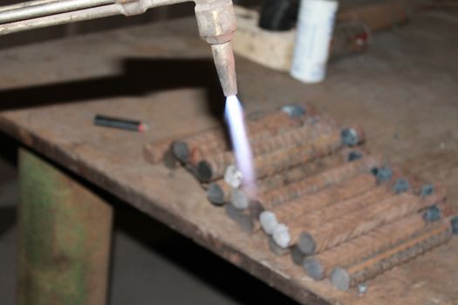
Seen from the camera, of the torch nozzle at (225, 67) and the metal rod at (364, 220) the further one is the metal rod.
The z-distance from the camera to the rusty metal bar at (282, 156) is 4.7ft.
